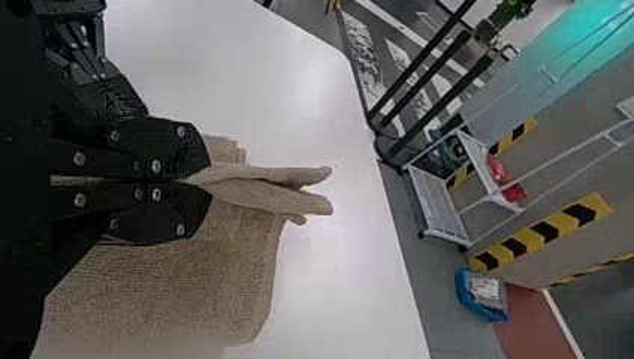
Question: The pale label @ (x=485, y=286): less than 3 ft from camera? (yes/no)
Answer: No.

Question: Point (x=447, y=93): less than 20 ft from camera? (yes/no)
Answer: Yes.

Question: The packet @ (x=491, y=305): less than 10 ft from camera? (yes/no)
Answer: Yes.

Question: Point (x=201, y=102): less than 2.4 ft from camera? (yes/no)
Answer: Yes.

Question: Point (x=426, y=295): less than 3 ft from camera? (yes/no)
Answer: No.

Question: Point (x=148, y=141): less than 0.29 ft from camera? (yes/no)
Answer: No.

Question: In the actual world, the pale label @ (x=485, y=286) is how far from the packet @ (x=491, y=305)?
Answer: 0.3 ft.

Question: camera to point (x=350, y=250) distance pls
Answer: 1.3 ft.

